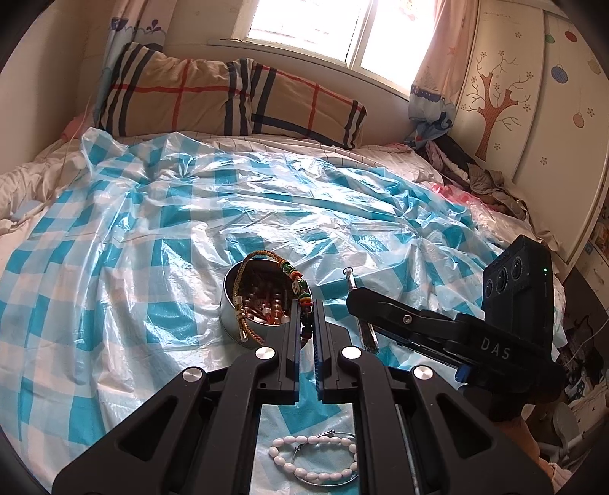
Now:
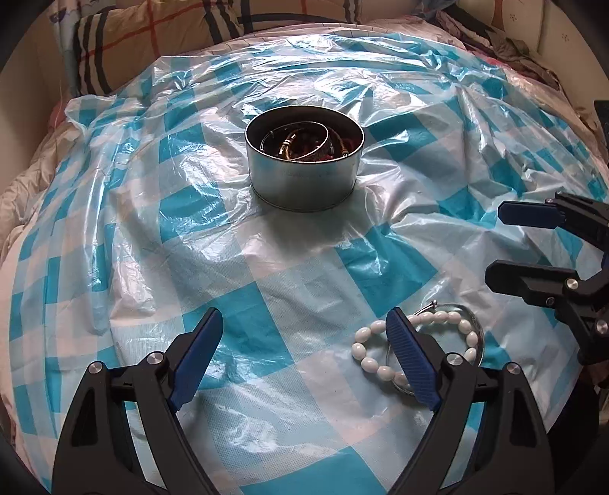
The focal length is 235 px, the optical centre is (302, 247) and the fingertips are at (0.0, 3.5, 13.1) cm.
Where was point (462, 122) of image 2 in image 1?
[402, 287]
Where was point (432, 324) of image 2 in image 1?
[328, 443]
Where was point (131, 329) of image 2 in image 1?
[114, 396]
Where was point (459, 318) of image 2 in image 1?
[350, 443]
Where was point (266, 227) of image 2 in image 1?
[225, 356]
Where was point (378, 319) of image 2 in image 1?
[291, 435]
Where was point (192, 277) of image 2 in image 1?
[167, 377]
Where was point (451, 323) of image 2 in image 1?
[343, 445]
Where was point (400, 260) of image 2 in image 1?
[314, 401]
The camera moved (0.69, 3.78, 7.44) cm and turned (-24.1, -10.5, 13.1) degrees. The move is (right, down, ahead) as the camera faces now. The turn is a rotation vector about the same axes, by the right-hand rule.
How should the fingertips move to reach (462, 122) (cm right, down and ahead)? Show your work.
In image 1: (402, 287)
Lens distortion: too large to triangulate
Depth by eye ≈ 19.6 cm
Right of the camera ≈ 18.5 cm
Down from the camera ≈ -14.5 cm
Offset = (right, down, depth) - fingertips = (18.5, -14.5, 19.6) - (0.0, 3.5, 13.1) = (18.5, -18.0, 6.5) cm
Between the fingers? no
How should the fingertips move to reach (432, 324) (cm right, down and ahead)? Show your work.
In image 1: (328, 443)
Lens distortion: noticeable, but triangulation still works here
With the camera's turn undone = (328, 443) rotated by (24.1, 10.5, -13.1) degrees = (390, 306)
Disparity in x = 390 - 432 = -42 px
Pixels from centre = 390 - 302 = 88 px
Depth = (focal length × move right - pixels from centre × move ahead) / disparity = (235 × 0.69 - 88 × 7.44) / (-42) = (162.15 - 654.72) / (-42) = -492.57 / (-42) = 11.7 cm
Right of the camera ≈ 7.6 cm
Down from the camera ≈ 4.5 cm
Offset = (right, down, depth) - fingertips = (7.6, 4.5, 11.7) - (0.0, 3.5, 13.1) = (7.6, 1.0, -1.4) cm
Between the fingers? no
